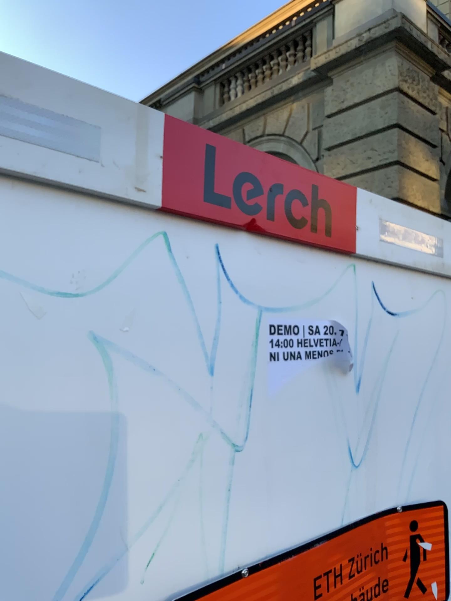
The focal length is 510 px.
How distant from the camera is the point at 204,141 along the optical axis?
2.68 ft

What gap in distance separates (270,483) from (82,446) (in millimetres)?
383

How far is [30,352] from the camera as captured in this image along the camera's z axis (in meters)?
0.64

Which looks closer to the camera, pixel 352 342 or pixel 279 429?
pixel 279 429

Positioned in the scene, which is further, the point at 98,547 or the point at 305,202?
the point at 305,202

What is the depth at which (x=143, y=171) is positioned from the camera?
0.75m

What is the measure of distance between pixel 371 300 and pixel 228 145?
532 millimetres

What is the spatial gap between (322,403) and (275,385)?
0.15 metres

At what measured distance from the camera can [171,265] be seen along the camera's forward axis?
802 mm

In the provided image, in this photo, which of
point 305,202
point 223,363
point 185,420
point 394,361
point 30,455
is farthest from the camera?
point 394,361

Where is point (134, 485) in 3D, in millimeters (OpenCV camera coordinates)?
(-130, 276, 726)

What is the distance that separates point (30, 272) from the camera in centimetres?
65

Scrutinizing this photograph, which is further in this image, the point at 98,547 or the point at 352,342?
the point at 352,342

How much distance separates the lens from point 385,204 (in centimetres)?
124

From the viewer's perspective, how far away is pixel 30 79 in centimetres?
63

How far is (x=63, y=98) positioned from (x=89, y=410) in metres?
0.42

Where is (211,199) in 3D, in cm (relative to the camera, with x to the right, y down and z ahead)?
(-2, -16, 85)

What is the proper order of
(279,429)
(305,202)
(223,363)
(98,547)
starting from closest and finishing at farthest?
(98,547)
(223,363)
(279,429)
(305,202)

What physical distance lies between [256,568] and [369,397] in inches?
17.8

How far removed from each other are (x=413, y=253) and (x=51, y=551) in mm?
1010

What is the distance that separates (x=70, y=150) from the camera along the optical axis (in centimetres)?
67

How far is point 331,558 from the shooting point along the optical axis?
3.27ft

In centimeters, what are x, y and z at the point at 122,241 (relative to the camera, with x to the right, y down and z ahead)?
(-15, -8, 74)
